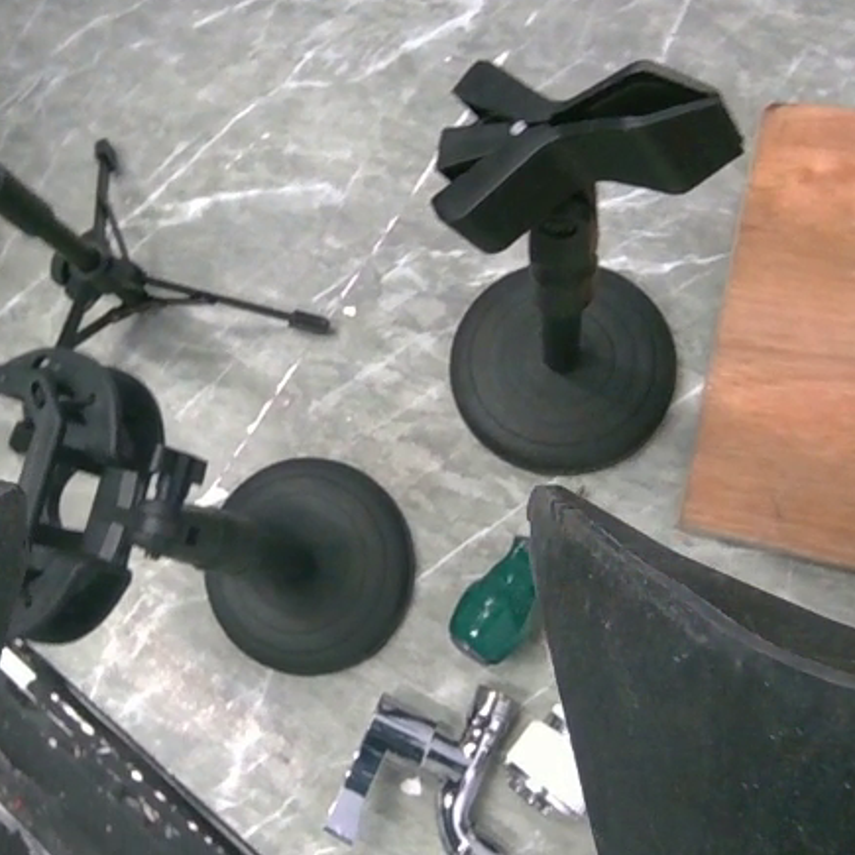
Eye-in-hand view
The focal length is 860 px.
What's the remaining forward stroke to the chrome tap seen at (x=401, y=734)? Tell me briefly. The chrome tap seen at (x=401, y=734): 49 mm.
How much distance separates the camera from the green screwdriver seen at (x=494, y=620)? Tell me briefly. Maybe 385 mm.
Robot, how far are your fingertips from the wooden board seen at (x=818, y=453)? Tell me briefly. Roughly 332 mm.
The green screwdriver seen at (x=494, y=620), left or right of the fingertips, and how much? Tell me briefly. Best guess: 91 mm right.
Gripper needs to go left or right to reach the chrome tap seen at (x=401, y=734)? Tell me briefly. Right.
